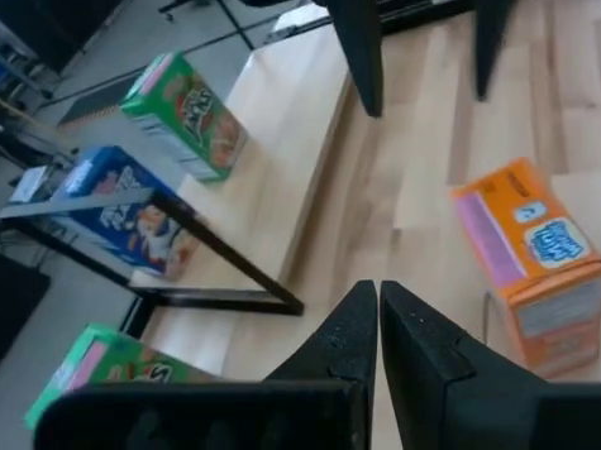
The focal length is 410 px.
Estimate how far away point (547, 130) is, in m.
0.359
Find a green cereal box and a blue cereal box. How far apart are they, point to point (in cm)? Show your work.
Green cereal box: at (172, 106), depth ~ 39.8 cm
Blue cereal box: at (129, 229), depth ~ 35.4 cm
Offset in the image plane ~ 12.1 cm
Depth offset = 39.8 - 35.4 = 4.4 cm
Total distance = sqrt(offset in the image plane**2 + depth offset**2) = sqrt(12.1**2 + 4.4**2) = 12.9 cm
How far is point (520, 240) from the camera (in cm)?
18.2
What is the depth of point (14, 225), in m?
0.341
